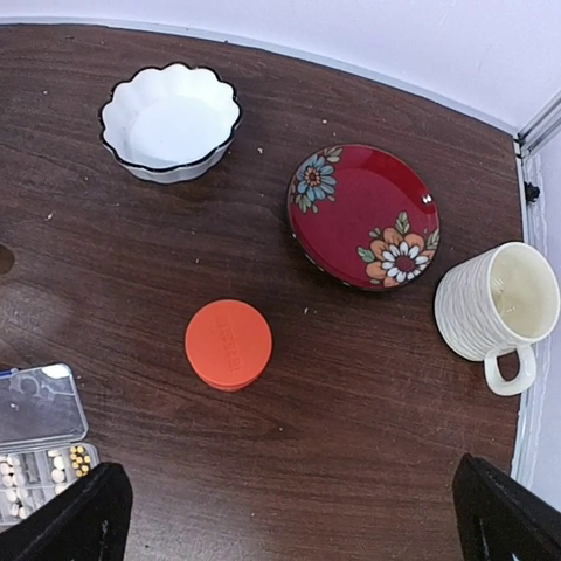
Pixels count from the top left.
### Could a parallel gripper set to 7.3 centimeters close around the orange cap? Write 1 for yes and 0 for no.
1

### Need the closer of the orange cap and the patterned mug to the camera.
the orange cap

